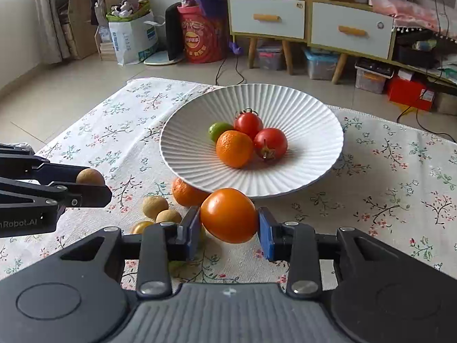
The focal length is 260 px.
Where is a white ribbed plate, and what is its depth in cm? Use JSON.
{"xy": [312, 129], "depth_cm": 30.1}
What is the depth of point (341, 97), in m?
1.049
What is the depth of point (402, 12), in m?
0.750
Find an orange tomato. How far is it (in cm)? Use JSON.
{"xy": [227, 213], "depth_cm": 12.8}
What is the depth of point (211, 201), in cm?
13.6
